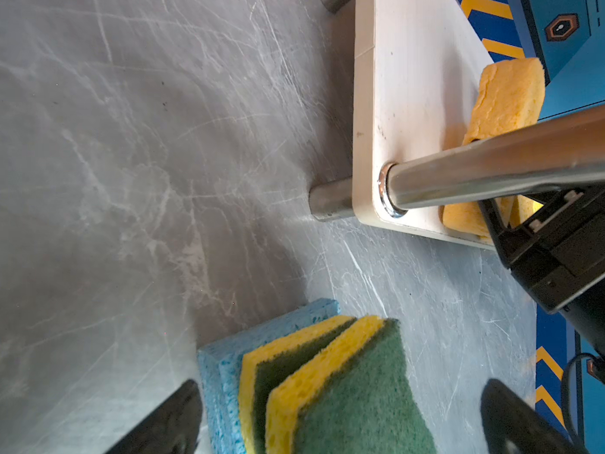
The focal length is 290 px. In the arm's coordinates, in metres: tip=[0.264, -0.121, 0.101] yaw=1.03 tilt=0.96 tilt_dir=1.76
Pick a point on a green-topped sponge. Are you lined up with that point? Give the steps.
Green-topped sponge: pixel (349, 435)
Where the gripper would land if it went straight down: (301, 383)
Offset right in the picture: about 0.015 m
Offset up in the picture: about -0.019 m
Picture right, in the arm's axes = (cos(yaw), sin(yaw)) = (cos(1.03), sin(1.03)) = (0.515, 0.857)
Picture up, in the arm's axes = (-sin(yaw), cos(yaw)) = (-0.857, 0.515)
Move = offset right * picture right + offset up * picture up = 0.015 * (0.515, 0.857) + (-0.019) * (-0.857, 0.515) = (0.024, 0.003) m
Target = tip + move = (0.264, -0.121) + (0.024, 0.003) = (0.288, -0.118) m
Distance to move = sqrt(0.024^2 + 0.003^2) = 0.024 m
Lined up (within 0.02 m)? 0.024 >= 0.02, so no
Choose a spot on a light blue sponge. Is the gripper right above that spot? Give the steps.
Light blue sponge: pixel (219, 356)
Where the gripper would land if it went straight down: (301, 383)
Offset right in the picture: about -0.010 m
Offset up in the picture: about 0.002 m
Picture right, in the arm's axes = (cos(yaw), sin(yaw)) = (cos(1.03), sin(1.03)) = (0.515, 0.857)
Picture up, in the arm's axes = (-sin(yaw), cos(yaw)) = (-0.857, 0.515)
Move = offset right * picture right + offset up * picture up = -0.010 * (0.515, 0.857) + 0.002 * (-0.857, 0.515) = (-0.007, -0.008) m
Target = tip + move = (0.264, -0.121) + (-0.007, -0.008) = (0.257, -0.129) m
Distance to move = sqrt((-0.007)^2 + (-0.008)^2) = 0.011 m
Lined up (within 0.02 m)? 0.011 < 0.02, so yes
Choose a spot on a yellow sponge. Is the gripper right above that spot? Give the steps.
Yellow sponge: pixel (513, 86)
Where the gripper would land if it went straight down: (301, 383)
Offset right in the picture: about 0.134 m
Offset up in the picture: about 0.149 m
Picture right, in the arm's axes = (cos(yaw), sin(yaw)) = (cos(1.03), sin(1.03)) = (0.515, 0.857)
Picture up, in the arm's axes = (-sin(yaw), cos(yaw)) = (-0.857, 0.515)
Move = offset right * picture right + offset up * picture up = 0.134 * (0.515, 0.857) + 0.149 * (-0.857, 0.515) = (-0.059, 0.192) m
Target = tip + move = (0.264, -0.121) + (-0.059, 0.192) = (0.205, 0.071) m
Distance to move = sqrt((-0.059)^2 + 0.192^2) = 0.201 m
Lined up (within 0.02 m)? 0.201 >= 0.02, so no
